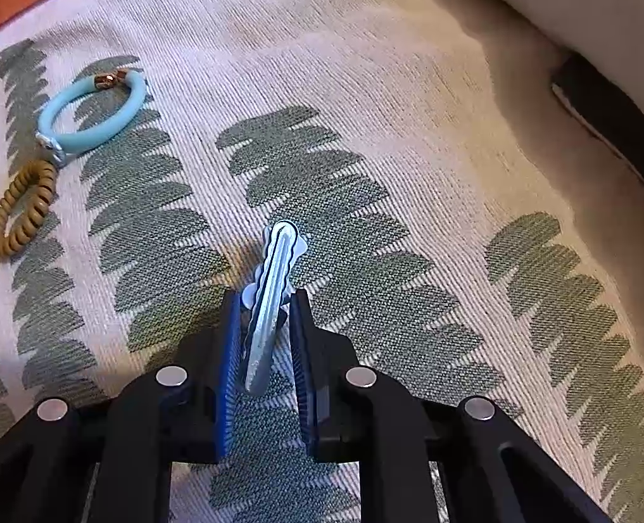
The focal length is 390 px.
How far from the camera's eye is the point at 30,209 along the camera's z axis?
0.472 ft

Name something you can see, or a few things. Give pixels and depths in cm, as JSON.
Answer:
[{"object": "light blue hair clip", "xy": [278, 254], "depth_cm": 12.7}]

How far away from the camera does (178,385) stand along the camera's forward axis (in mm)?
77

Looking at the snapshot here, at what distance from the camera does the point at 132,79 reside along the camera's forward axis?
0.540 ft

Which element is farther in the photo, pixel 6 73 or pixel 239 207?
pixel 6 73

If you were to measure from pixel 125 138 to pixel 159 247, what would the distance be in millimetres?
60

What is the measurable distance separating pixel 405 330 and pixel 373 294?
0.058ft

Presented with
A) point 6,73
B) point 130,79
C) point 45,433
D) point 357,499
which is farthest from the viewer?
point 6,73

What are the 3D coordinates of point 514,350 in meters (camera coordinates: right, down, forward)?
(0.072, 0.035, 0.131)

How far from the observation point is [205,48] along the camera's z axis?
187 mm

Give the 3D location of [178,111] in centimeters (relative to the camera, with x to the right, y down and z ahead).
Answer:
(-6.6, -6.9, 16.3)

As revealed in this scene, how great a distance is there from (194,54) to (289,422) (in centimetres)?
18.8

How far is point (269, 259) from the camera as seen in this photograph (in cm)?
12.6

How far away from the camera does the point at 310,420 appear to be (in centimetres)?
7.7

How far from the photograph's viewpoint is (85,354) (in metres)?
0.131

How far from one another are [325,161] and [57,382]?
14.4 cm

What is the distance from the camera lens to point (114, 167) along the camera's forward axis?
15.1cm
